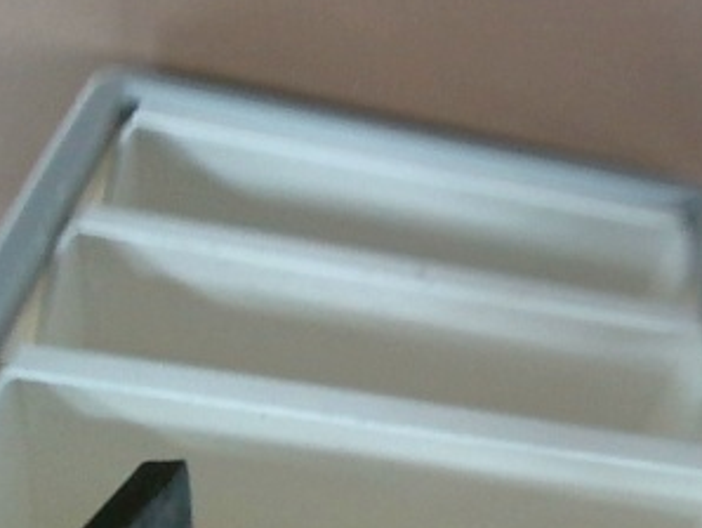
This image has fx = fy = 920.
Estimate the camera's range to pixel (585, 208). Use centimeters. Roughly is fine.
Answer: 41 centimeters
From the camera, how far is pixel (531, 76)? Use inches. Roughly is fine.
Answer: 15 inches
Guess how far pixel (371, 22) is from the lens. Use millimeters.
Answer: 386 millimeters
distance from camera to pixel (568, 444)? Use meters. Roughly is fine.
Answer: 0.32 meters
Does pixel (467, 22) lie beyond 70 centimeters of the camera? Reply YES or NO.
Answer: NO
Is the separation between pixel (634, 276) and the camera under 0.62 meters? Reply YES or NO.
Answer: YES
